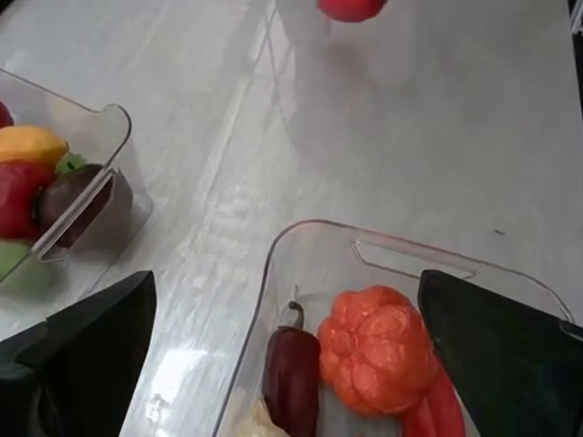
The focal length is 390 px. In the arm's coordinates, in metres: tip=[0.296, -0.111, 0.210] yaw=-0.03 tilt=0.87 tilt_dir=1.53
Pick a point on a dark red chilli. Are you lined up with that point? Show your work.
Dark red chilli: pixel (289, 372)
Where the gripper would land if lowered straight down: (264, 387)
Gap right in the image ≈ 0.017 m
Gap up in the image ≈ 0.008 m
Image right, in the arm's axes = (cos(yaw), sin(yaw)) = (cos(-0.03), sin(-0.03)) = (1.000, -0.030)
Image up, in the arm's axes = (-sin(yaw), cos(yaw)) = (0.030, 1.000)
Move = gap right × image right + gap up × image up = 0.017 × (1.000, -0.030) + 0.008 × (0.030, 1.000) = (0.017, 0.007) m
Target = tip + move = (0.296, -0.111) + (0.017, 0.007) = (0.313, -0.104) m
Length of the move = √(0.017² + 0.007²) = 0.018 m
Lined up (within 0.02 m)? 0.018 < 0.02, so yes
